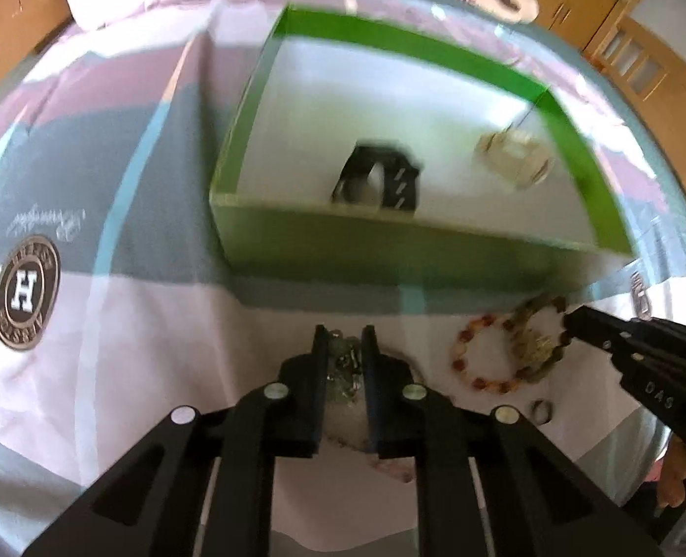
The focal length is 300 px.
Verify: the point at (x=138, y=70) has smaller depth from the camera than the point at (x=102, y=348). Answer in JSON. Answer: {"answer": false}
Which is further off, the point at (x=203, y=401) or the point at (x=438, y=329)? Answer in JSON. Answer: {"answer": "point at (x=438, y=329)"}
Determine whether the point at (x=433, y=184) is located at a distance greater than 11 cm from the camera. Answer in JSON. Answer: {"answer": true}
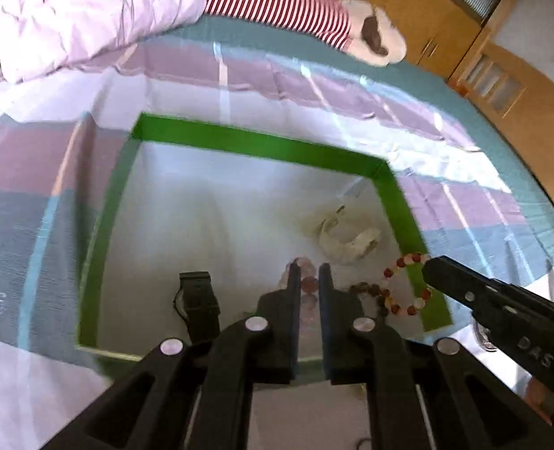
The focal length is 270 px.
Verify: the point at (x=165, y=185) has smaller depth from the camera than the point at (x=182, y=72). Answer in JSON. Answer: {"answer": true}
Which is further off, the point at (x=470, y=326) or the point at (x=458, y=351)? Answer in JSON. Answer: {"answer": "point at (x=470, y=326)"}
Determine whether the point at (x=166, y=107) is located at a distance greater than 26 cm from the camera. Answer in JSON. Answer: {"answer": true}
